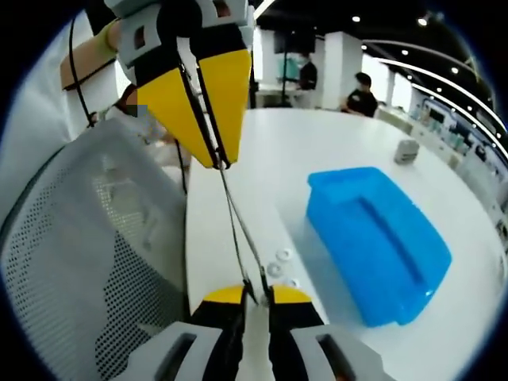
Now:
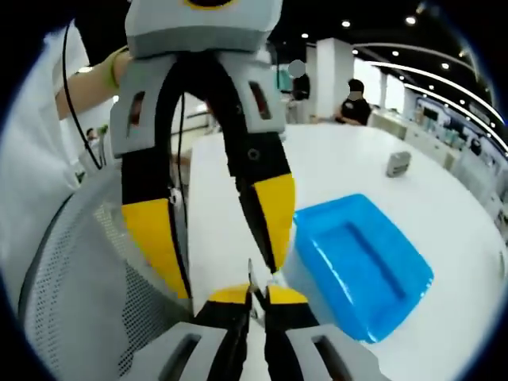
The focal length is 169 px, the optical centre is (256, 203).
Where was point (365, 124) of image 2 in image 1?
[371, 116]
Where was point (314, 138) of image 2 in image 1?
[321, 121]
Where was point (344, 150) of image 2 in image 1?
[352, 134]
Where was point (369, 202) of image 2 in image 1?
[384, 175]
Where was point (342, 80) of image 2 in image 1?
[349, 73]
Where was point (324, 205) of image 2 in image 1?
[338, 173]
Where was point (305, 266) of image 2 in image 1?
[317, 238]
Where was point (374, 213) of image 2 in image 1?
[389, 187]
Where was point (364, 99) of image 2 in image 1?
[371, 93]
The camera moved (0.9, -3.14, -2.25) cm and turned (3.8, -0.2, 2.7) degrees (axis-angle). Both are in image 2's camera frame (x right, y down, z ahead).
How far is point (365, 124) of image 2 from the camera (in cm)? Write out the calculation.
Same point in image 1: (371, 116)
Lens distortion: too large to triangulate
Depth ≈ 149.0 cm
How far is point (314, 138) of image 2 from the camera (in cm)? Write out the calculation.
Same point in image 1: (321, 121)
Lens distortion: too large to triangulate
Depth ≈ 57.7 cm
